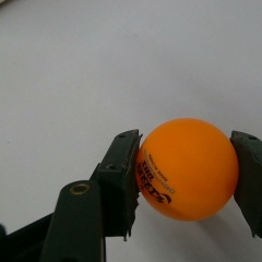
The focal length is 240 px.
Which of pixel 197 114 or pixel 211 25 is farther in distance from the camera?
pixel 211 25

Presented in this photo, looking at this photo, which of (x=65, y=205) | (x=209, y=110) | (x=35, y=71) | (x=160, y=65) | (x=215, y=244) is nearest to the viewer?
(x=65, y=205)

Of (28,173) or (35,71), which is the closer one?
(28,173)

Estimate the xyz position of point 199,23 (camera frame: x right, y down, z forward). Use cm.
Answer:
(5.5, -8.8, 18.7)

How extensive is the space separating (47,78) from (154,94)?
0.09 m

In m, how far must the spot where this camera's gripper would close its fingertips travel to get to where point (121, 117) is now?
0.06

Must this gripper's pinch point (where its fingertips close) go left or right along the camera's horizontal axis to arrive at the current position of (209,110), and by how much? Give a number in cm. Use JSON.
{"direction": "right", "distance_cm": 2.9}

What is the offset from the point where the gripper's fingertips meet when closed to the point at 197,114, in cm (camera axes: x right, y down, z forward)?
(2.1, -1.8, 4.3)

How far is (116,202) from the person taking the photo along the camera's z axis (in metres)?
0.07

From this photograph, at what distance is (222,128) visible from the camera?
146mm

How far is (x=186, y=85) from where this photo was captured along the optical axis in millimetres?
165

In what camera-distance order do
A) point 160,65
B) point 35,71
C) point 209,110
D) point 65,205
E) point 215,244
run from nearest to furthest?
point 65,205 → point 215,244 → point 209,110 → point 160,65 → point 35,71

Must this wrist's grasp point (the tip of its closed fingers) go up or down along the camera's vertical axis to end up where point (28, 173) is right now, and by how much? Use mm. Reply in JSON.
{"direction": "down", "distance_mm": 21}

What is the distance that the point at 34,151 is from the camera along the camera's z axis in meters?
0.17

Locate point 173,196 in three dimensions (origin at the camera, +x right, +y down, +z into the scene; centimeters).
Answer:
(1.3, 1.9, 6.9)

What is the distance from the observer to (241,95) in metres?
0.15

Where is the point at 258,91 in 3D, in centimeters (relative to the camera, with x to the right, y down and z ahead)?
(8.6, -2.7, 15.0)

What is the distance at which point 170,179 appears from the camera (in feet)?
0.22

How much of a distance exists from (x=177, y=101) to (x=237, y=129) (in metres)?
0.04

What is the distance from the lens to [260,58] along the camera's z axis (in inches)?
6.32

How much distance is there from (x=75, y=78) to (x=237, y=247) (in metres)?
0.16

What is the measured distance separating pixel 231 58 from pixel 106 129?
0.10 meters

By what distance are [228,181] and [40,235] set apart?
0.06 meters

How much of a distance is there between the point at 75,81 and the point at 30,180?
78mm

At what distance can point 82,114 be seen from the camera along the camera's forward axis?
173 millimetres

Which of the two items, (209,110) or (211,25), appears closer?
(209,110)

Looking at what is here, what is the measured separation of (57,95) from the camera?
186mm
